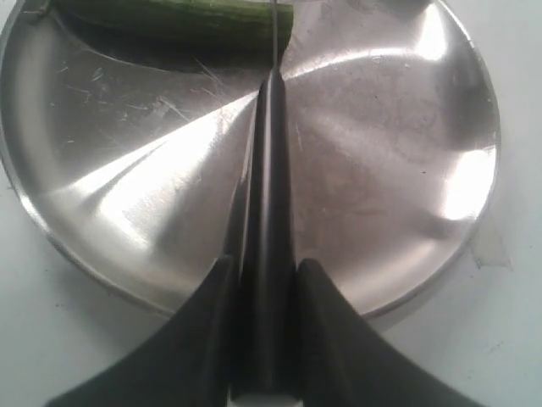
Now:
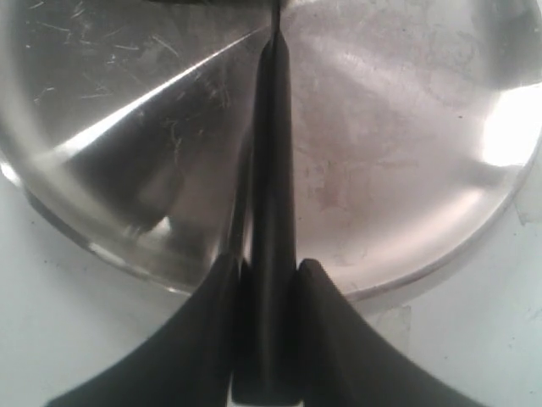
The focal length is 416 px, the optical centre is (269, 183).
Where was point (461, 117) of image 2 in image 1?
[424, 172]
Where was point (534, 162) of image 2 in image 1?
[486, 213]
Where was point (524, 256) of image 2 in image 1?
[481, 296]
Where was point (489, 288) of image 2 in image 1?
[450, 325]
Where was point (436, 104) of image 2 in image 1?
[403, 161]
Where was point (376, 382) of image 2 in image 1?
on the gripper
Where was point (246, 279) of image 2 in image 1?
on the gripper
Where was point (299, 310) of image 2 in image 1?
on the gripper
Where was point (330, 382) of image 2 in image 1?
on the gripper
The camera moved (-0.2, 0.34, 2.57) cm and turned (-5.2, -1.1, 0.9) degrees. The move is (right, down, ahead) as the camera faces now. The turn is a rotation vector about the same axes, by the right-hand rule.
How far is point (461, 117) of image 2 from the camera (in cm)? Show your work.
Match in image 1: (424, 172)
Lens distortion: small
Corrected for the turn = (424, 172) rotated by (5.2, 1.1, -0.9) degrees = (434, 131)
Parallax in x = 434 - 461 = -27 px
Pixels from centre = 434 - 269 = 165 px
Depth = (focal length * move right - pixels from centre * move ahead) / parallax = (416 * (-0.2) - 165 * 2.57) / (-27) = (-83.2 - 424.05) / (-27) = -507.25 / (-27) = 18.8 cm
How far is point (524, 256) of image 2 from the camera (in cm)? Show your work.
Match in image 1: (481, 296)
Lens distortion: small
Corrected for the turn = (481, 296) rotated by (5.2, 1.1, -0.9) degrees = (488, 254)
Parallax in x = 488 - 524 = -36 px
Pixels from centre = 488 - 269 = 219 px
Depth = (focal length * move right - pixels from centre * move ahead) / parallax = (416 * (-0.2) - 219 * 2.57) / (-36) = (-83.2 - 562.83) / (-36) = -646.03 / (-36) = 17.9 cm
